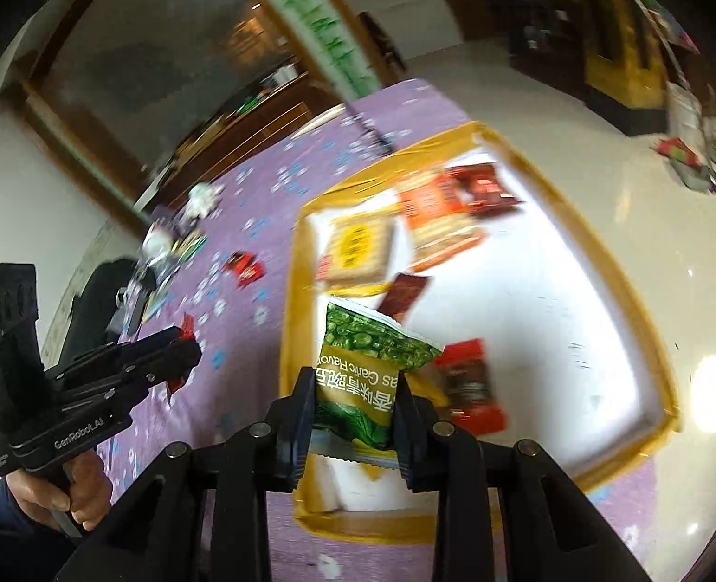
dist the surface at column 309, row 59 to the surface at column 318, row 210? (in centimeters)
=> 105.8 cm.
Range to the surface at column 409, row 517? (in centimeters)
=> 12.8 cm.
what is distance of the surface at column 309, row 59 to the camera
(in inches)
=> 35.1 in.
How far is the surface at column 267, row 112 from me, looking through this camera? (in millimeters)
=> 1037 mm.
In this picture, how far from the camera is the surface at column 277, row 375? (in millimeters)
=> 258 mm.
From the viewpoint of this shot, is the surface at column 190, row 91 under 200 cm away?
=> Yes.
